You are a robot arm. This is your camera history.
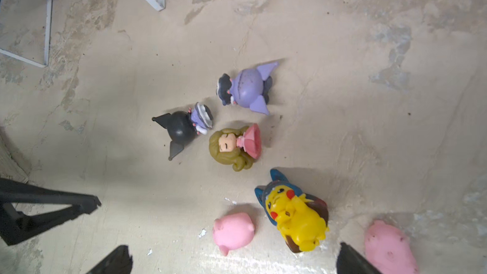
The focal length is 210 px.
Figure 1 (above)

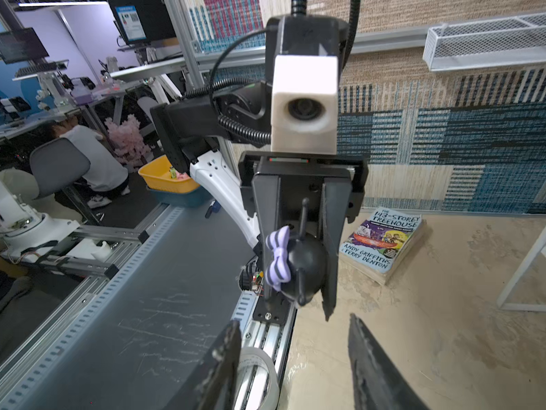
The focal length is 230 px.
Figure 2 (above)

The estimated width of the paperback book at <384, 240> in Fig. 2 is 0.129 m.
